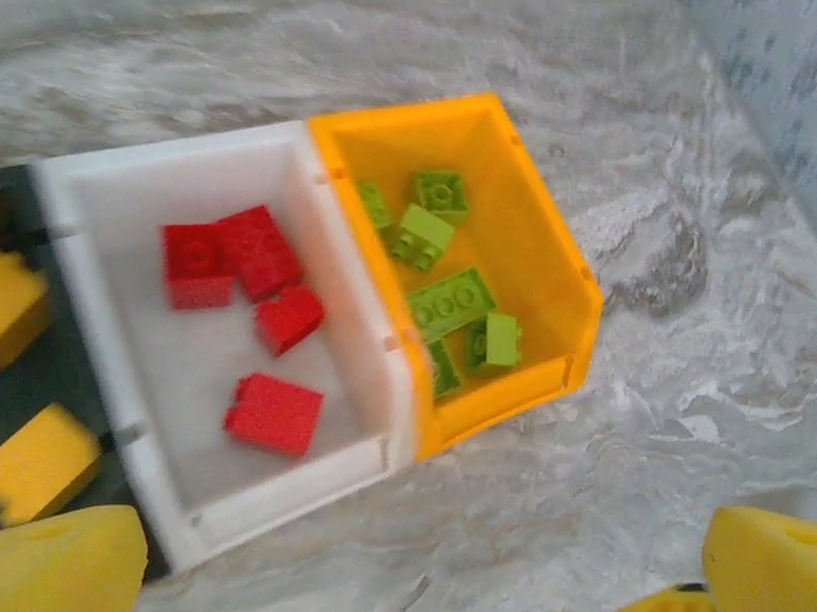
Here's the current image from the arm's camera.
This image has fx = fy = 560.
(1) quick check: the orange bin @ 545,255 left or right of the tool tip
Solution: right
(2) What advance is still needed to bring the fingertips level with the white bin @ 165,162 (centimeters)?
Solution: approximately 19.3 centimeters
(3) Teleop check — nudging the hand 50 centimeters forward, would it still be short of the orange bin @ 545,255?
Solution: no
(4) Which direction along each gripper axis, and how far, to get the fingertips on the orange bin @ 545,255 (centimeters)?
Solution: 7.1 centimeters to the right, 3.1 centimeters down, 24.3 centimeters forward
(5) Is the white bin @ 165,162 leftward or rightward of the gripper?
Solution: left
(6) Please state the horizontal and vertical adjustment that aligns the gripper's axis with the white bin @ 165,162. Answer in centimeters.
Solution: 11.8 centimeters to the left, 3.0 centimeters up
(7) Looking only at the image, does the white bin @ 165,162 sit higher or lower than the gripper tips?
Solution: higher
